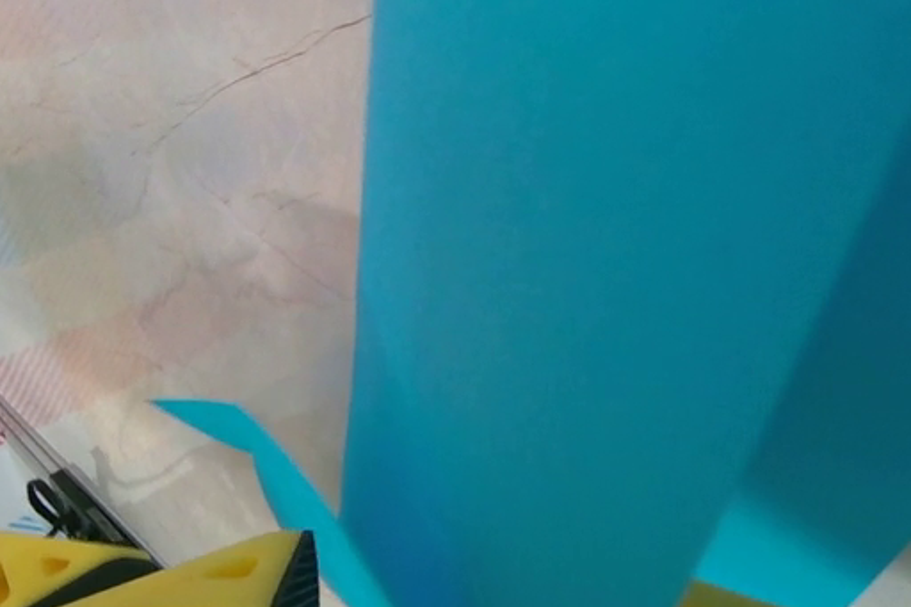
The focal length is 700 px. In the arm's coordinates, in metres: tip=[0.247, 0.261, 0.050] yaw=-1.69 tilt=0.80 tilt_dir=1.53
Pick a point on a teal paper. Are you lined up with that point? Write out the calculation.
Teal paper: pixel (648, 84)
Where the gripper would land, going straight down: (577, 427)
Gap right in the picture ≈ 0.010 m
Gap up in the picture ≈ 0.060 m
Picture right, in the arm's axes = (cos(yaw), sin(yaw)) = (cos(-1.69), sin(-1.69)) = (-0.119, -0.993)
Picture up, in the arm's axes = (-sin(yaw), cos(yaw)) = (0.993, -0.119)
Move = gap right × picture right + gap up × picture up = 0.010 × (-0.119, -0.993) + 0.060 × (0.993, -0.119) = (0.058, -0.017) m
New position = tip + move = (0.247, 0.261) + (0.058, -0.017) = (0.305, 0.244) m
Distance to move = √(0.058² + (-0.017)²) = 0.060 m
Lined up (within 0.02 m)? 0.060 ≥ 0.02, so no
